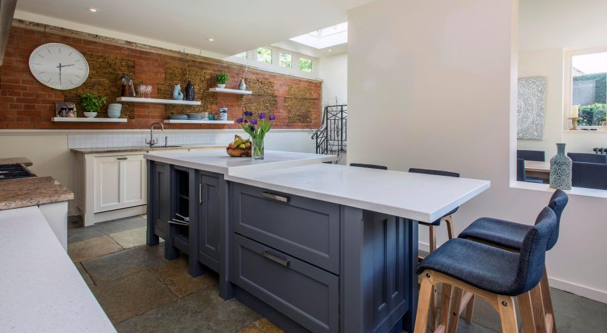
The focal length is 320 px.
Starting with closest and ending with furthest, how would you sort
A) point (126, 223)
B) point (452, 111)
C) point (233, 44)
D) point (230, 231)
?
point (230, 231) < point (452, 111) < point (126, 223) < point (233, 44)

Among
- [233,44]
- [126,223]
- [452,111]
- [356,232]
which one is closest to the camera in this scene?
[356,232]

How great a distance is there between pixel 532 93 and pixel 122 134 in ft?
20.7

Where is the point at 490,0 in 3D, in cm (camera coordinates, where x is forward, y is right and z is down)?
(276, 160, -141)

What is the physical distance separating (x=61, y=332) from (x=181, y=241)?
2.51 metres

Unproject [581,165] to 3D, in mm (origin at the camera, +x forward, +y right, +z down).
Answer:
(2737, 2344, -11)

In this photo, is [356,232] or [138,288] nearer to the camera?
[356,232]

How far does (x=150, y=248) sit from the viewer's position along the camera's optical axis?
3.33 meters

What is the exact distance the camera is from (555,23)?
15.4 ft

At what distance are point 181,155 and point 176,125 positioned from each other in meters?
2.68

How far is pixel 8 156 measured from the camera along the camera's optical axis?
13.1ft

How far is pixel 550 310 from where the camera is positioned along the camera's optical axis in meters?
1.76

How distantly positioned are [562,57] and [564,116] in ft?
2.82

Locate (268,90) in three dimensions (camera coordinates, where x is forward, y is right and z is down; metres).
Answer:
(7.19, -0.77, -1.69)

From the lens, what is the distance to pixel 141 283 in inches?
102

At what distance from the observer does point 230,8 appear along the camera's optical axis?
12.8 feet

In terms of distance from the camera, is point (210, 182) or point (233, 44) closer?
point (210, 182)

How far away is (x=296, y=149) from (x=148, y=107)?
11.9 feet

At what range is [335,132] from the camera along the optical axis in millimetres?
8133

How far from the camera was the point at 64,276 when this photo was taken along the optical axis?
2.37ft

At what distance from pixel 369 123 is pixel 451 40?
1145 millimetres

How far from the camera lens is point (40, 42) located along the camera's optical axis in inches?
164
